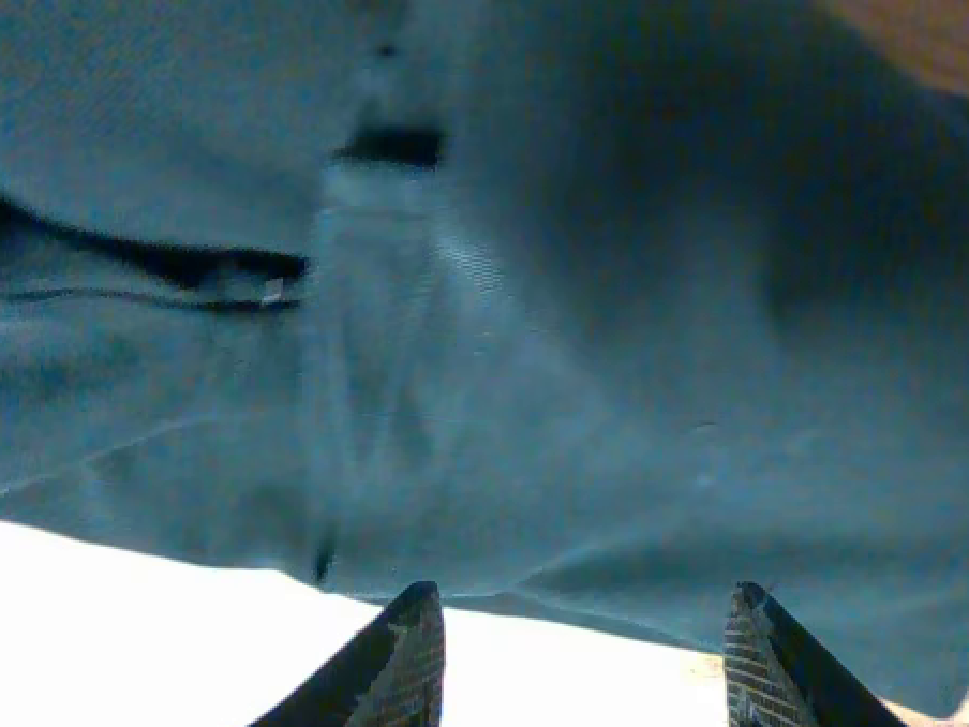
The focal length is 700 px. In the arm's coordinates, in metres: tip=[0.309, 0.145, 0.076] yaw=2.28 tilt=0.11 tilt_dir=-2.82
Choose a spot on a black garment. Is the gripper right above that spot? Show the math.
Black garment: at (744, 314)
Where the gripper would land: (576, 444)
Gap right in the picture ≈ 0.035 m
Gap up in the picture ≈ 0.030 m
Picture right, in the arm's axes = (cos(yaw), sin(yaw)) = (cos(2.28), sin(2.28)) = (-0.651, 0.759)
Picture up, in the arm's axes = (-sin(yaw), cos(yaw)) = (-0.759, -0.651)
Move = gap right × picture right + gap up × picture up = 0.035 × (-0.651, 0.759) + 0.030 × (-0.759, -0.651) = (-0.046, 0.007) m
Goal = tip + move = (0.309, 0.145) + (-0.046, 0.007) = (0.263, 0.152) m
Distance to move = √((-0.046)² + 0.007²) = 0.047 m
Lined up (within 0.02 m)? 0.047 ≥ 0.02, so no
